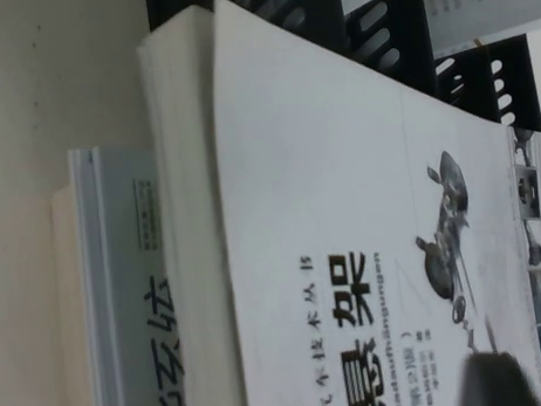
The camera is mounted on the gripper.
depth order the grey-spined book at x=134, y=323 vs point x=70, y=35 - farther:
point x=70, y=35
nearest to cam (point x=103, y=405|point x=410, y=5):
point x=103, y=405
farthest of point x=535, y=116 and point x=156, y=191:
point x=535, y=116
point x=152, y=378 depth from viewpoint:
247 millimeters
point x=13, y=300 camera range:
275 millimeters
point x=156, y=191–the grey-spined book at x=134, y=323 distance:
52 millimeters
